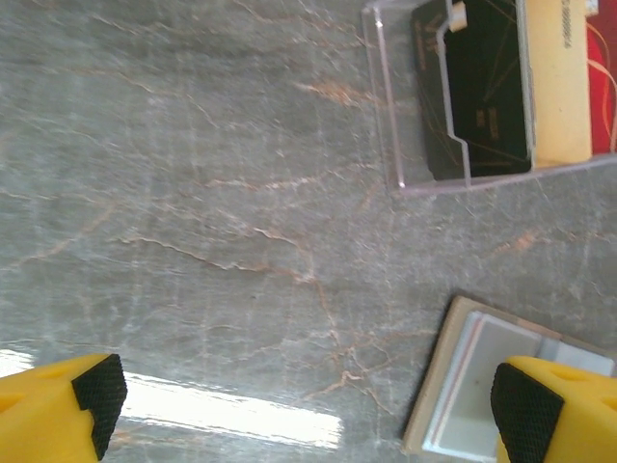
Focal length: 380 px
Would you say the spot at 407,158 sits under 46 cm away from the camera?
Answer:
yes
What is the depth value of the spot at 406,129?
Answer:
Close to 21.9 cm.
Given the spot at 218,246 and the spot at 520,301, return the one farther from the camera.
Answer:
The spot at 520,301.
closer to camera: the spot at 363,154 or the spot at 612,271?
Answer:
The spot at 363,154 is closer to the camera.
the depth at the spot at 264,214?
Answer:
It's roughly 20.0 cm from the lens.
The spot at 407,158 and the spot at 363,154: distance?
Answer:
Looks like 2.7 cm.
How far off is the spot at 612,271 from the spot at 406,129?
Answer:
I'd say 21.2 cm.
